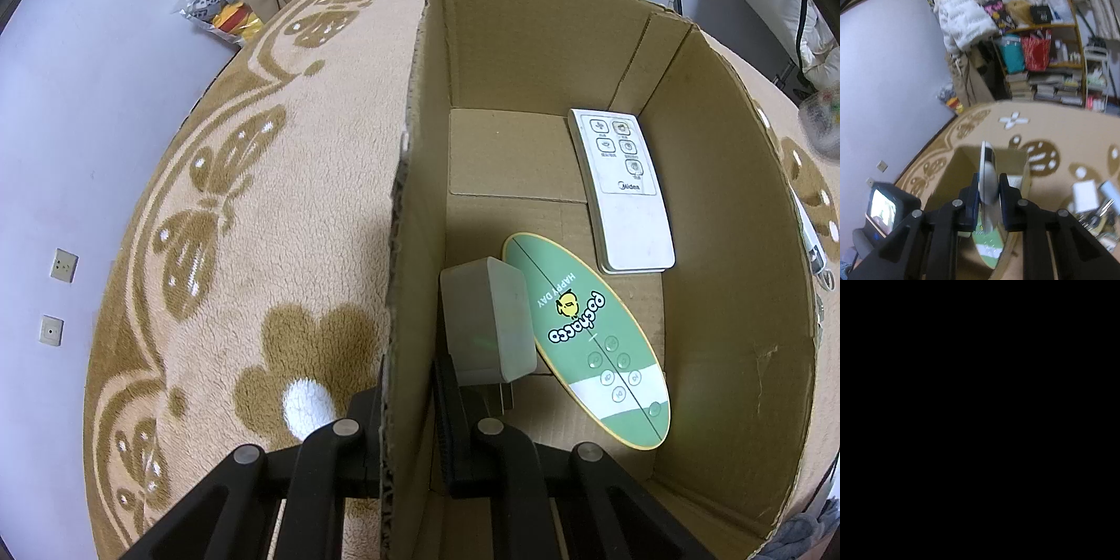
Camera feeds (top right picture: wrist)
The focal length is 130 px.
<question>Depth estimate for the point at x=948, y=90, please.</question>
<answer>1.196 m</answer>
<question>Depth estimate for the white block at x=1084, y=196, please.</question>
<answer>0.176 m</answer>
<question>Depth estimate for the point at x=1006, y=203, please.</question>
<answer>0.076 m</answer>
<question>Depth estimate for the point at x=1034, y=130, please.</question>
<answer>0.372 m</answer>
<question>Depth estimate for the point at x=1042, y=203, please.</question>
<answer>0.226 m</answer>
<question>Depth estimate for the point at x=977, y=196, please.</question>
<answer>0.091 m</answer>
